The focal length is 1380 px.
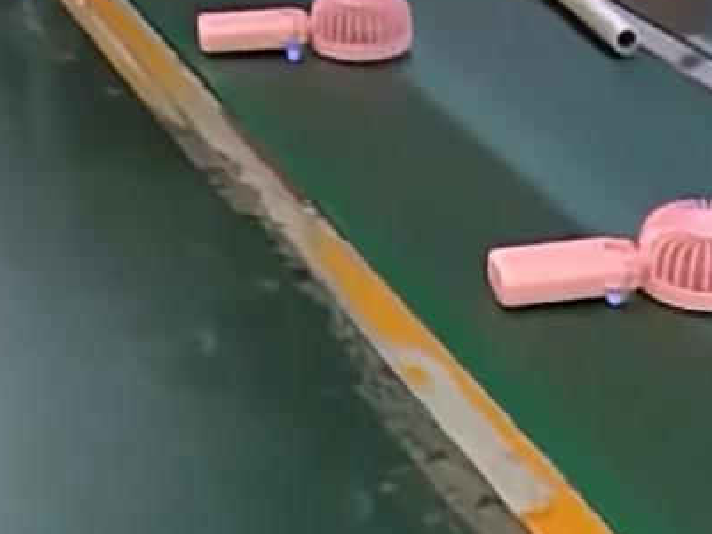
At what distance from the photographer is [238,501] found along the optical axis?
0.678m

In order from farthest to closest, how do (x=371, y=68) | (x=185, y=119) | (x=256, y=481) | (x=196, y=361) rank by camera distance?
(x=371, y=68)
(x=185, y=119)
(x=196, y=361)
(x=256, y=481)

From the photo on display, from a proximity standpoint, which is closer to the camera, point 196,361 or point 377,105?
point 196,361

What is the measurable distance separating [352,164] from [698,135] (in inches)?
11.37

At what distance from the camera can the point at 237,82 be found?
1.181 meters

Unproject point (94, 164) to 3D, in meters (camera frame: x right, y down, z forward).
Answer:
(-0.184, -0.072, 1.017)

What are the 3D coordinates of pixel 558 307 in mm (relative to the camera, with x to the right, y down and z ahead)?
(129, 26, 878)

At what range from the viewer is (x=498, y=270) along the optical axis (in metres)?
0.855

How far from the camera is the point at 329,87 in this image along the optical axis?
116.9cm

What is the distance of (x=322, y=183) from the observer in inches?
41.49

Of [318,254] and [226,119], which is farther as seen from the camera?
[226,119]

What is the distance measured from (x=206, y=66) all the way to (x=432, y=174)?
0.768ft

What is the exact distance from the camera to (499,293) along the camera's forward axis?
0.850m

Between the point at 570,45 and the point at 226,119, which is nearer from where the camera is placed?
the point at 226,119

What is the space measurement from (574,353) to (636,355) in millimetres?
39

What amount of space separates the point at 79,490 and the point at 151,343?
0.365 ft

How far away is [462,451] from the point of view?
0.715 meters

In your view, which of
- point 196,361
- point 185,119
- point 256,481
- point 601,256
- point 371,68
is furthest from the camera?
point 371,68

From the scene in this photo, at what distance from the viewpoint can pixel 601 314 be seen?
872mm

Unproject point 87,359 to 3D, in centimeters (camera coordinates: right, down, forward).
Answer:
(-14.6, 5.1, 77.4)

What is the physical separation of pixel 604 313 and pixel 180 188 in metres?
0.304

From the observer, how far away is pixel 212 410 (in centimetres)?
73.7

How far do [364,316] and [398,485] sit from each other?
16.5cm
